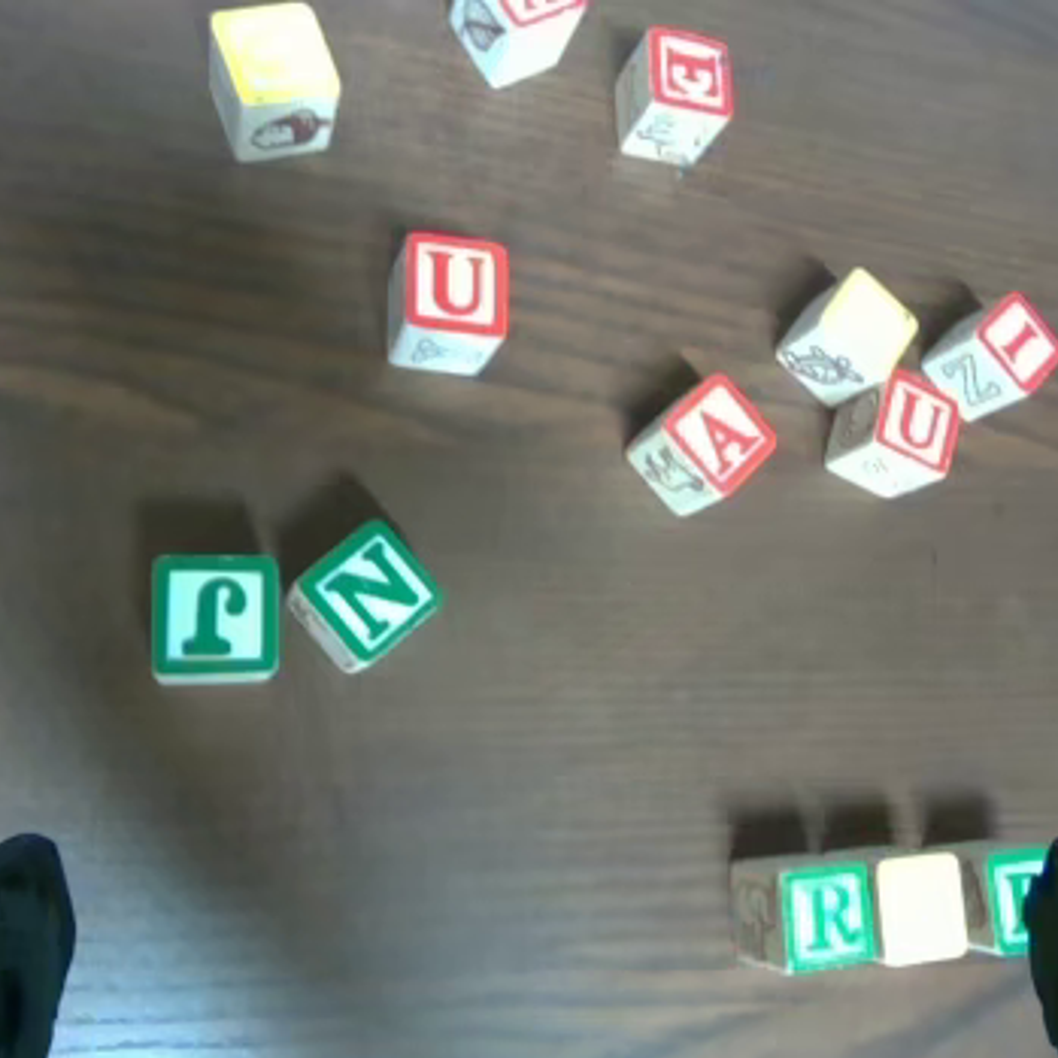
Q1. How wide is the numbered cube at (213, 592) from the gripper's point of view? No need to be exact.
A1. Around 30mm, I'd say.

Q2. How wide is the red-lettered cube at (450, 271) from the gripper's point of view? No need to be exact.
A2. Around 34mm, I'd say.

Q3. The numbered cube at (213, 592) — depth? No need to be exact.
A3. 247mm, roughly.

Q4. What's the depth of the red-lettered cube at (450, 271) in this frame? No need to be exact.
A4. The depth is 286mm.

